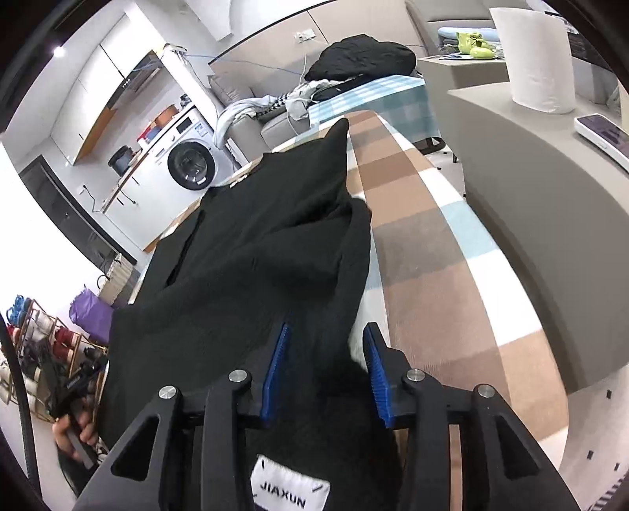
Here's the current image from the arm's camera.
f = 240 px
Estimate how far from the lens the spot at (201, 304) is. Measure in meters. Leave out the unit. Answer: 0.27
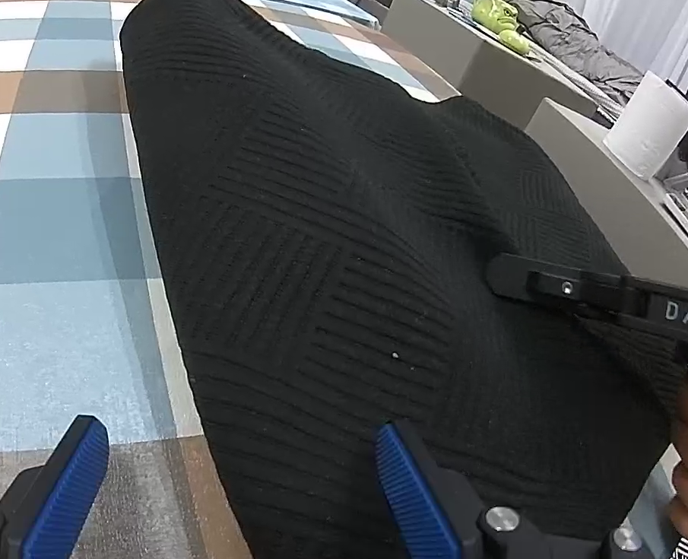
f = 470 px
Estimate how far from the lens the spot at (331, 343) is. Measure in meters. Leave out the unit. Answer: 0.15
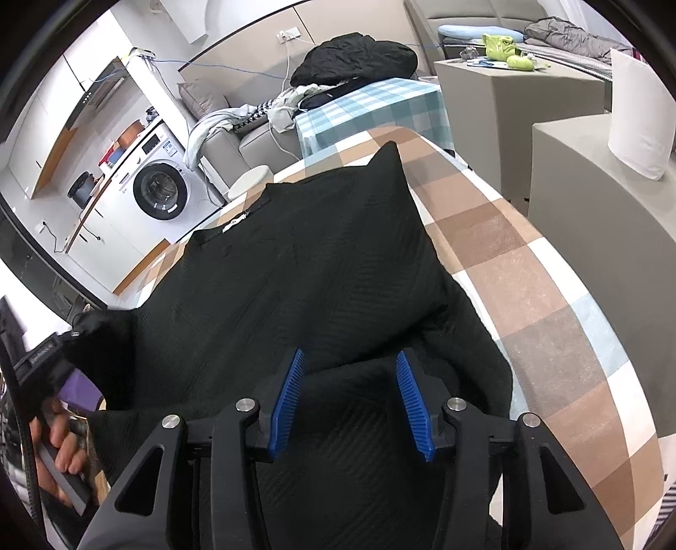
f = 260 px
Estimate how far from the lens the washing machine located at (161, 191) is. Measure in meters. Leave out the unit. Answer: 1.86
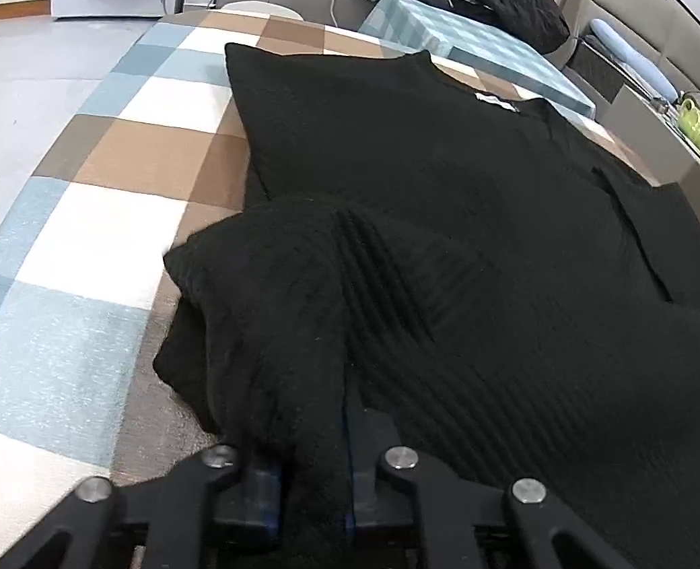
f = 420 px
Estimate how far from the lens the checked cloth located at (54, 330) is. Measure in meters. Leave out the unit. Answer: 0.15
